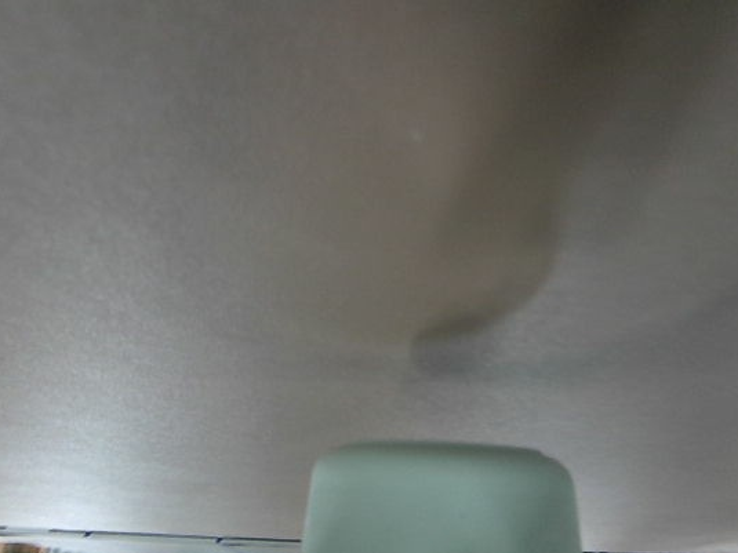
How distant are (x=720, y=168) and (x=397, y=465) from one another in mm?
94

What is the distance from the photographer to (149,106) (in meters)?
0.074

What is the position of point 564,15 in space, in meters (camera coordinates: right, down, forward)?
(0.018, -0.025, 0.060)

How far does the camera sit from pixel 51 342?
0.494 feet

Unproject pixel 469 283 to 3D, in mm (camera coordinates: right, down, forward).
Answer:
(18, 1, 114)

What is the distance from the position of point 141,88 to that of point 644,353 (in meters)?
0.119

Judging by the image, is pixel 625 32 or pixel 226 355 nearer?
pixel 625 32

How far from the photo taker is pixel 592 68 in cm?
6.6

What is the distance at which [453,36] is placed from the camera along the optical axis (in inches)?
2.45

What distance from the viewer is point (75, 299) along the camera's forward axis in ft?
0.418

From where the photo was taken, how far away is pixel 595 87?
6.8cm

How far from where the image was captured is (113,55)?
0.067 meters

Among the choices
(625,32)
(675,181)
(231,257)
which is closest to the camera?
(625,32)

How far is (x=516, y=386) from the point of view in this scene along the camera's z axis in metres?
0.170

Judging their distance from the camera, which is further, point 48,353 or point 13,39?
point 48,353

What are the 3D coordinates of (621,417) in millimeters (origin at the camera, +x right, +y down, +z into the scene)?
(77, 43, 195)

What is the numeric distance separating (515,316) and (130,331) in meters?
0.083

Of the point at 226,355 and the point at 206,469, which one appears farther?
the point at 206,469

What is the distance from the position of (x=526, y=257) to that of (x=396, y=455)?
0.068 metres

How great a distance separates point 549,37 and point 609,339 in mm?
90

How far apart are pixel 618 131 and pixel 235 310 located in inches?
3.24

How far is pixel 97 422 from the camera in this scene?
22.4 cm

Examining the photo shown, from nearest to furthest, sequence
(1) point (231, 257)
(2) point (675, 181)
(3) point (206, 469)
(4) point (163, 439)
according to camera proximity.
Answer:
(2) point (675, 181) → (1) point (231, 257) → (4) point (163, 439) → (3) point (206, 469)
